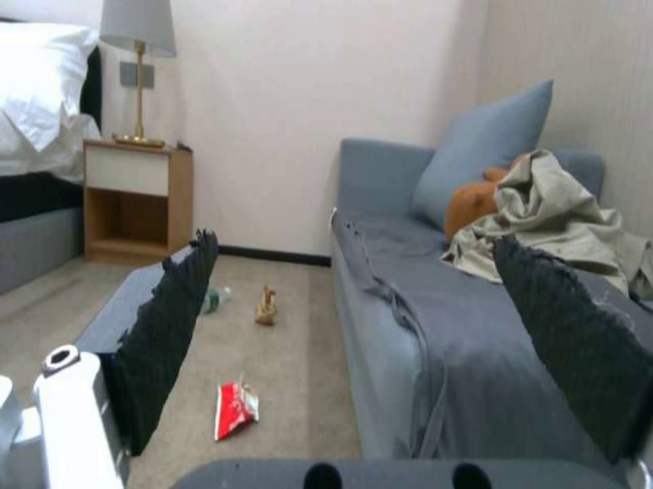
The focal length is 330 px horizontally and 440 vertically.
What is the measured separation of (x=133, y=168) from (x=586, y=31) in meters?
1.886

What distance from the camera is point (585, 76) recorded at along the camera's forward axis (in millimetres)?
1192

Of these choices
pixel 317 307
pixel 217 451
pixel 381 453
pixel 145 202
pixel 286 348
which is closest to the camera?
pixel 381 453

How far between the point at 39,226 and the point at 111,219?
403 mm

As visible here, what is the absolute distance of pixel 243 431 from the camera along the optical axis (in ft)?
2.544

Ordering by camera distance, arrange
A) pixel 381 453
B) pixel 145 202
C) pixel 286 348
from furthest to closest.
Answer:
pixel 145 202 → pixel 286 348 → pixel 381 453

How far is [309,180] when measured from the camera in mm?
1940

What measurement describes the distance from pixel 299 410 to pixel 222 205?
4.227 ft

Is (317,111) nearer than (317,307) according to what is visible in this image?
No

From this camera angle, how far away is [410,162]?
5.863 ft

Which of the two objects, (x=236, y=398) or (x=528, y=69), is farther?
(x=528, y=69)

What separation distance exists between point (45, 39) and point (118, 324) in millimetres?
2119

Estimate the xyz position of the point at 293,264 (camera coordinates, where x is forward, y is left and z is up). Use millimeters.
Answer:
(1960, 202, -84)

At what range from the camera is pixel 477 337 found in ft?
1.614

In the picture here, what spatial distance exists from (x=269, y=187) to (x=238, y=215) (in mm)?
219

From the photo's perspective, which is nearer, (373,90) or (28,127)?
(28,127)

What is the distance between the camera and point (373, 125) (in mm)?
1916

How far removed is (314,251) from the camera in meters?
1.996

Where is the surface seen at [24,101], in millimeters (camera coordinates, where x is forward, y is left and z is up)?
(1199, 1096, 391)

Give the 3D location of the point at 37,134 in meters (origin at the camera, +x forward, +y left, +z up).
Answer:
(1.217, 1.069, 0.308)

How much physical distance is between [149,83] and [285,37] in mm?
772

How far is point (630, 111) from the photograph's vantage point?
3.339 feet

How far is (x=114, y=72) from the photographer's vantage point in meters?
1.796
